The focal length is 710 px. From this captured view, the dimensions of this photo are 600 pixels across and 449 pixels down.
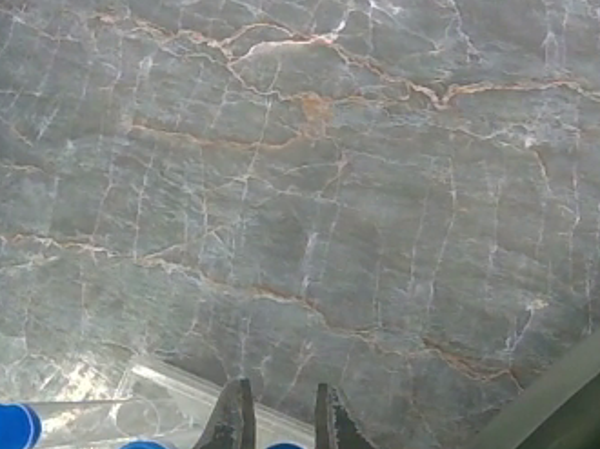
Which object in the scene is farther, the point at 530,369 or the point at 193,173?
the point at 193,173

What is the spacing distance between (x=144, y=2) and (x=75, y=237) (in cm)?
9.4

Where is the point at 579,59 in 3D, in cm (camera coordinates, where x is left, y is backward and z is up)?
(-10.2, -26.5, 6.0)

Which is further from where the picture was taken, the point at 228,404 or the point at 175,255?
the point at 175,255

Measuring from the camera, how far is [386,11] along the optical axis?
10.78 inches

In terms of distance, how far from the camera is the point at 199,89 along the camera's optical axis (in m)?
0.27

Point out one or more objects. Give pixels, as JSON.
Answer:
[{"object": "clear rack", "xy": [166, 393]}]

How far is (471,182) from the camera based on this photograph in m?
0.26

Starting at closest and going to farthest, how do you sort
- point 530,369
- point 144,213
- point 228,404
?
point 228,404, point 530,369, point 144,213

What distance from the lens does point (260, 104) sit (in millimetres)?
267

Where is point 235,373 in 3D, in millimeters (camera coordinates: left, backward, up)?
(22, -242, -52)

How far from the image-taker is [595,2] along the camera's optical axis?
27.1 centimetres

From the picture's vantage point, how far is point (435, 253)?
249 millimetres

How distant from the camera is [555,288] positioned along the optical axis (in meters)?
0.24

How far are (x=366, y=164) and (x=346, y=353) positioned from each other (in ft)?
0.22

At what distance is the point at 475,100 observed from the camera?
0.26m

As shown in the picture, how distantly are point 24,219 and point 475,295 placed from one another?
16.4 centimetres

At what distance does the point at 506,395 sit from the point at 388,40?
0.442 feet
